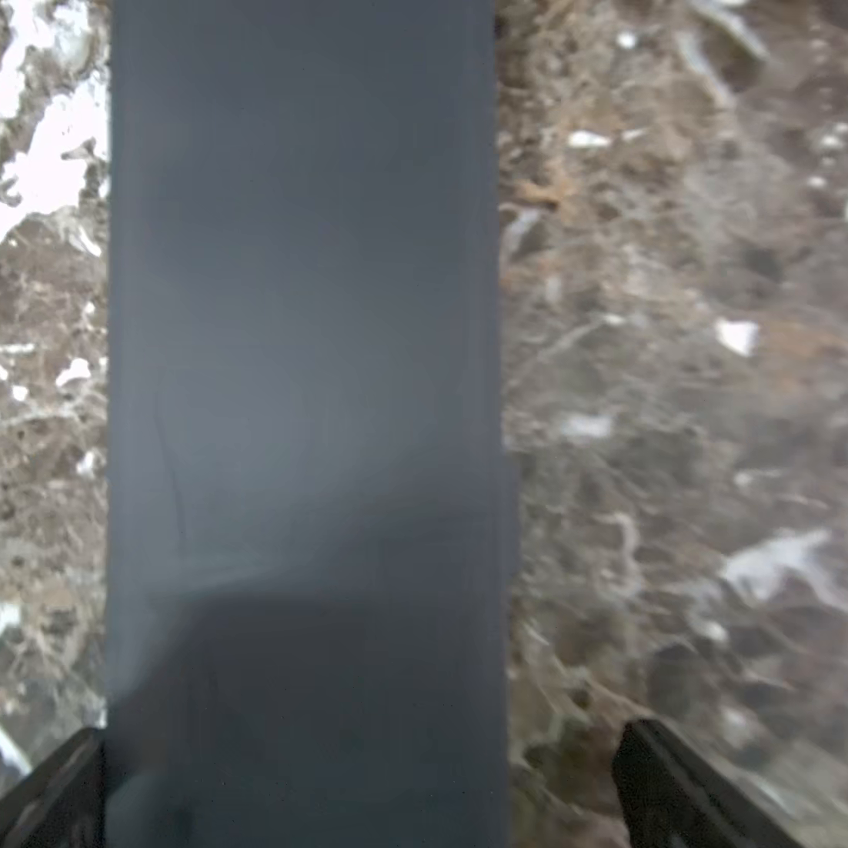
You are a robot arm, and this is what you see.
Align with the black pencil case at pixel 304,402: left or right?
left
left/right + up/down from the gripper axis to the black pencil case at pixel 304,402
12 mm left, 51 mm up
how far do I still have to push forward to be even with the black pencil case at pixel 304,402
38 mm
